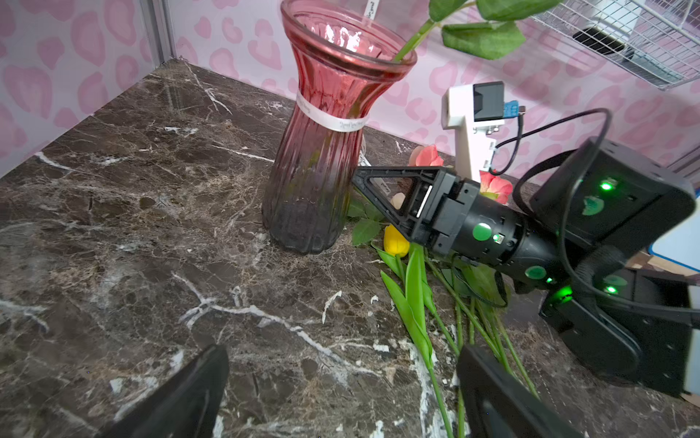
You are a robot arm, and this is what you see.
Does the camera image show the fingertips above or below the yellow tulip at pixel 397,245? Below.
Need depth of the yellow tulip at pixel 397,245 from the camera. 0.320 m.
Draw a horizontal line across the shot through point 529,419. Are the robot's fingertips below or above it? Above.
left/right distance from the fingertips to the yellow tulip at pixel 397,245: Right: 0.072 m.
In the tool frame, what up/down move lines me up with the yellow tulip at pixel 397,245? Down: 0.086 m.
